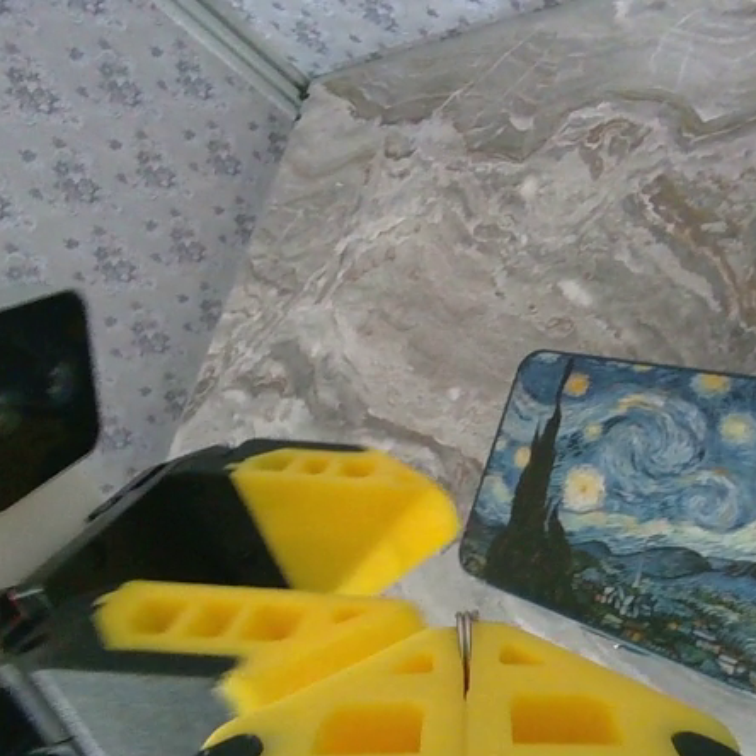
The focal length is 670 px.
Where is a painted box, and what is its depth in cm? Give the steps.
Pixel: (681, 509)
Edge pixels: (637, 649), (705, 372)
Size in the image = √((705 − 637)² + (649 − 372)²) = 285 px
Real size ≈ 12.8 cm
Depth = focal length × real size / size in the image = 670 × 12.8 / 285 = 30.1 cm
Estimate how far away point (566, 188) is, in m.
0.492
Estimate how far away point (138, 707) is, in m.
0.115
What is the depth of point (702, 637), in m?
0.271
